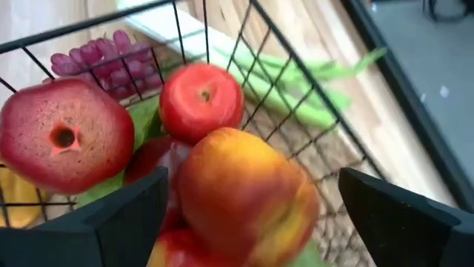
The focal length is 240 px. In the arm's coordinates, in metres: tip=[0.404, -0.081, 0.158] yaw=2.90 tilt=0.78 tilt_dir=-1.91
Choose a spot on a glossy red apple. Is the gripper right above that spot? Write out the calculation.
Glossy red apple: at (201, 100)
Where the gripper would land: (254, 181)
Error right in the image ~ -0.034 m
Error up in the image ~ 0.086 m
Image right, in the arm's axes = (cos(yaw), sin(yaw)) = (cos(2.90), sin(2.90)) = (-0.971, 0.239)
Image up, in the arm's axes = (-sin(yaw), cos(yaw)) = (-0.239, -0.971)
Move = error right * image right + error up * image up = -0.034 * (-0.971, 0.239) + 0.086 * (-0.239, -0.971) = (0.012, -0.092) m
Target = tip + move = (0.404, -0.081) + (0.012, -0.092) = (0.416, -0.173) m
Length of the move = sqrt(0.012**2 + (-0.092)**2) = 0.093 m
Lined up (within 0.02 m)? 0.093 >= 0.02, so no
